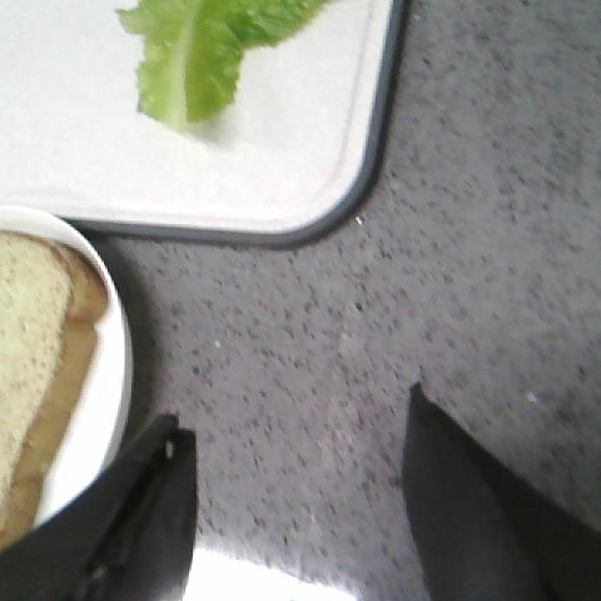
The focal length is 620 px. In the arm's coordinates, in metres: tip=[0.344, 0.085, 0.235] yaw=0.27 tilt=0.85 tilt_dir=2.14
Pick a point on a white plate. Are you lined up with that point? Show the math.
White plate: at (97, 425)
Going straight down, the gripper lands at: (409, 513)
Offset right in the picture ≈ -0.127 m
Offset up in the picture ≈ 0.039 m
Picture right, in the arm's axes = (cos(yaw), sin(yaw)) = (cos(0.27), sin(0.27)) = (0.964, 0.267)
Picture up, in the arm's axes = (-sin(yaw), cos(yaw)) = (-0.267, 0.964)
Move = offset right × picture right + offset up × picture up = -0.127 × (0.964, 0.267) + 0.039 × (-0.267, 0.964) = (-0.133, 0.004) m
New position = tip + move = (0.344, 0.085) + (-0.133, 0.004) = (0.211, 0.089) m
Length of the move = √((-0.133)² + 0.004²) = 0.133 m
Lined up (within 0.02 m)? 0.133 ≥ 0.02, so no
